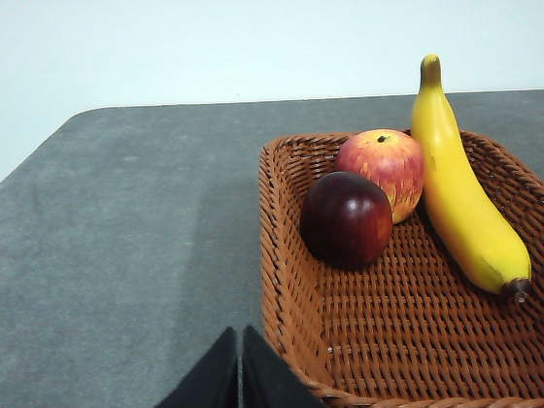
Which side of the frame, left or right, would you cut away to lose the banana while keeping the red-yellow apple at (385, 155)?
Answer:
right
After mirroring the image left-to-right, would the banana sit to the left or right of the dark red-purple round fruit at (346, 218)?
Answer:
left
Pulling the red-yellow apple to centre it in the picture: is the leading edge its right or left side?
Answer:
left
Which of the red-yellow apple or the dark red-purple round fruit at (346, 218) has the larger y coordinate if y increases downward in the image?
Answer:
the dark red-purple round fruit
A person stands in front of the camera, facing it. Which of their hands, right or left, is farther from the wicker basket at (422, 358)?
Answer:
right
